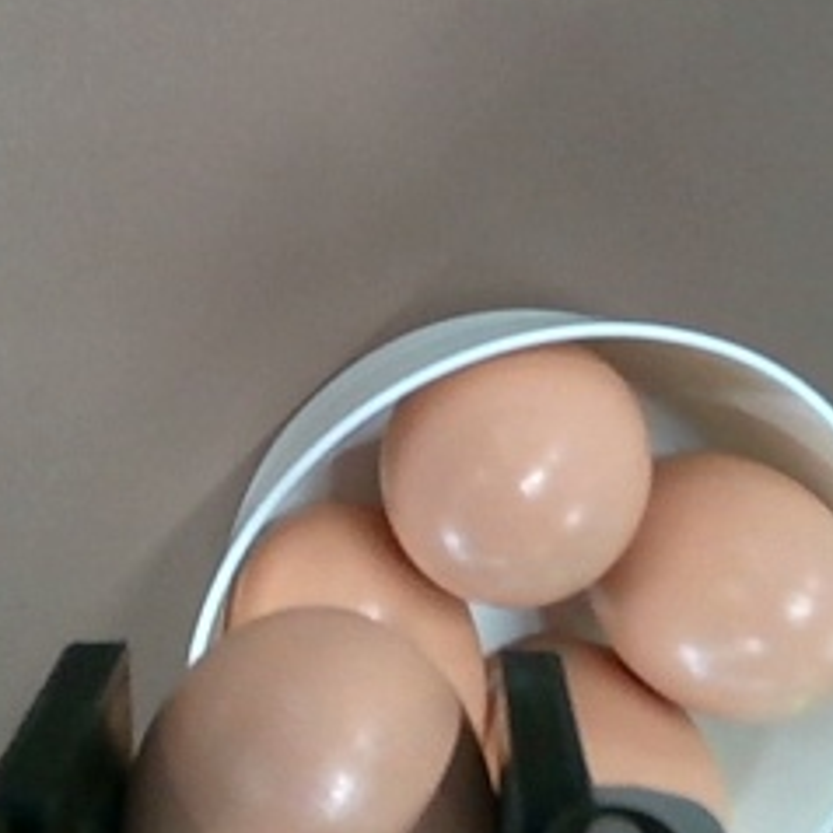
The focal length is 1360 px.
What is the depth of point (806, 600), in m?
0.210
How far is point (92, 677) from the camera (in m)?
0.147
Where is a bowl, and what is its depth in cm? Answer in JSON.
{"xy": [722, 397], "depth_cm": 22.7}
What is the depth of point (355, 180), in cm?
22.9
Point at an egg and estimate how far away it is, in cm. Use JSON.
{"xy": [512, 467], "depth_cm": 19.8}
